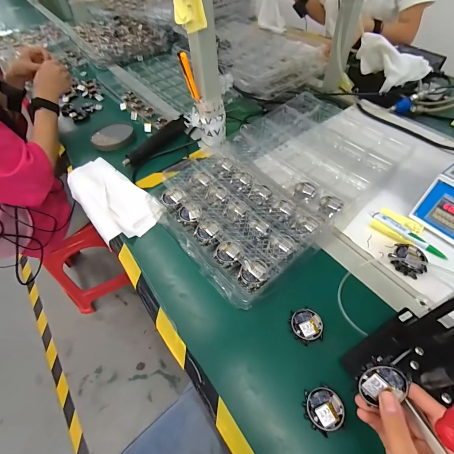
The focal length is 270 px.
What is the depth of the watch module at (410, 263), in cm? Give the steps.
Edge pixels: (392, 250), (427, 271)
Actual size ~ 6.6 cm
Size in pixels = sqrt((427 - 392)**2 + (271 - 250)**2) = 41 px
Depth = focal length * actual size / size in pixels = 270 * 6.6 / 41 = 43.5 cm
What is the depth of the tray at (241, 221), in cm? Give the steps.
Edge pixels: (182, 161), (287, 270)
Actual size ~ 29.5 cm
Size in pixels = sqrt((287 - 182)**2 + (270 - 161)**2) = 151 px
Depth = focal length * actual size / size in pixels = 270 * 29.5 / 151 = 52.7 cm
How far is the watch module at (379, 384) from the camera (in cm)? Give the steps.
Edge pixels: (357, 385), (409, 385)
Actual size ~ 5.1 cm
Size in pixels = 409 - 357 = 52 px
Depth = focal length * actual size / size in pixels = 270 * 5.1 / 52 = 26.5 cm
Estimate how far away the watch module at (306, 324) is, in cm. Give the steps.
Edge pixels: (305, 307), (305, 344)
Actual size ~ 5.5 cm
Size in pixels = 344 - 307 = 37 px
Depth = focal length * actual size / size in pixels = 270 * 5.5 / 37 = 40.1 cm
